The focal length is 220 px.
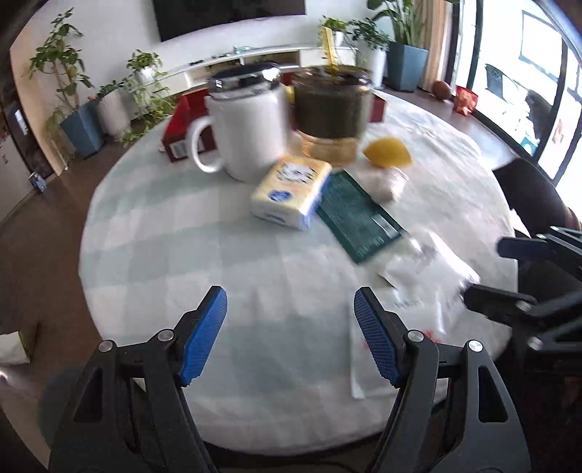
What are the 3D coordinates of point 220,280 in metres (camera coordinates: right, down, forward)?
(-0.056, 0.039, 0.173)

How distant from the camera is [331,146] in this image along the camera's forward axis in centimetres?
22.6

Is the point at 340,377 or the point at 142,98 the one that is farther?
the point at 142,98

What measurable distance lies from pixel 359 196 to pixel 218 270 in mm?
151

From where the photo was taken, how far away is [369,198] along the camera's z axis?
21.4 centimetres

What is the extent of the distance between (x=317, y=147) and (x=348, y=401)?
0.24 m

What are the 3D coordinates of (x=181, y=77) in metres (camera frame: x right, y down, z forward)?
(-0.875, -1.255, 1.348)

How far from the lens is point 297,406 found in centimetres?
11.2

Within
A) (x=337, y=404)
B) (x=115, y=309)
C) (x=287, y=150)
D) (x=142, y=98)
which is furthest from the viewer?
(x=142, y=98)

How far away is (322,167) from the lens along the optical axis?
210mm

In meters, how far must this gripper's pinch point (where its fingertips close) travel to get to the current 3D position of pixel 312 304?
0.04

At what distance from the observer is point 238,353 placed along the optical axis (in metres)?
0.14

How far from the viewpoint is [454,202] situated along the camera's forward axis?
21.0cm

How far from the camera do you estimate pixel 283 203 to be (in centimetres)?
18.5

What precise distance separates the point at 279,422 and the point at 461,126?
7.198 feet

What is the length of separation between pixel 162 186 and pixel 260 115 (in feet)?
0.54

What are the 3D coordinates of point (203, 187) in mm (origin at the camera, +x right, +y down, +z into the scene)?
(-100, -52, 245)

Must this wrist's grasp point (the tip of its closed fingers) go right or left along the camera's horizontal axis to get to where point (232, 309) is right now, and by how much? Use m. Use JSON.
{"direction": "left", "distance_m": 0.042}

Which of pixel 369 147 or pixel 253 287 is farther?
pixel 369 147

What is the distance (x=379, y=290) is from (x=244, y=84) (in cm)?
20.3

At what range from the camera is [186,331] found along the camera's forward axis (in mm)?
74

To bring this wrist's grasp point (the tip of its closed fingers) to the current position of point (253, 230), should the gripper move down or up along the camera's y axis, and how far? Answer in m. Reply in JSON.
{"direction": "up", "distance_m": 0.037}

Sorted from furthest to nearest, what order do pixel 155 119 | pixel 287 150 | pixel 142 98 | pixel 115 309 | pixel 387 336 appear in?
1. pixel 155 119
2. pixel 142 98
3. pixel 287 150
4. pixel 115 309
5. pixel 387 336

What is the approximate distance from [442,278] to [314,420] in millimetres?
146

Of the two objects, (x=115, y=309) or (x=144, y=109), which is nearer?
(x=115, y=309)

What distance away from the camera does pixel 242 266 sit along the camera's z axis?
0.18 meters

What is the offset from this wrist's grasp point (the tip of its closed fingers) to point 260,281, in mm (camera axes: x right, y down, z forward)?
(-22, 3, 41)
